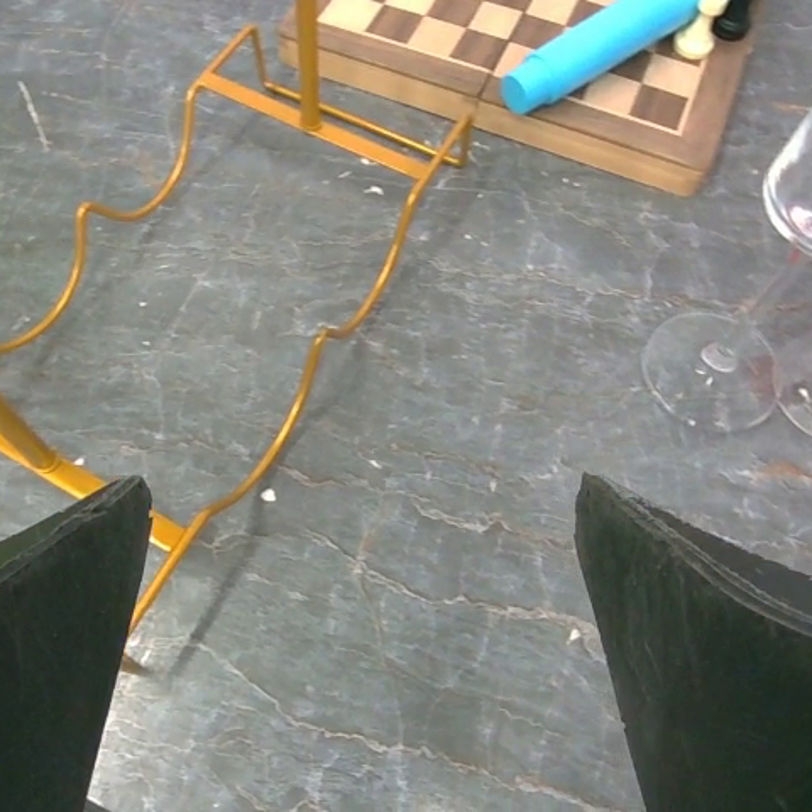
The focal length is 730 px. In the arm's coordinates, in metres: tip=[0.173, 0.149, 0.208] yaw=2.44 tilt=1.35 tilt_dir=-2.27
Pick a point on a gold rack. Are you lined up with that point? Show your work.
Gold rack: at (14, 438)
Going straight down, the gripper lands at: (367, 648)
Gap right in the picture: about -0.137 m
Gap up in the picture: about 0.065 m
Picture right, in the arm's axes = (cos(yaw), sin(yaw)) = (cos(2.44), sin(2.44)) = (-0.764, 0.645)
Picture up, in the arm's axes = (-sin(yaw), cos(yaw)) = (-0.645, -0.764)
Move = gap right * picture right + gap up * picture up = -0.137 * (-0.764, 0.645) + 0.065 * (-0.645, -0.764) = (0.063, -0.138) m
Target = tip + move = (0.173, 0.149) + (0.063, -0.138) = (0.236, 0.011) m
Distance to move = sqrt(0.063^2 + (-0.138)^2) = 0.152 m
Lined up (within 0.02 m)? 0.152 >= 0.02, so no
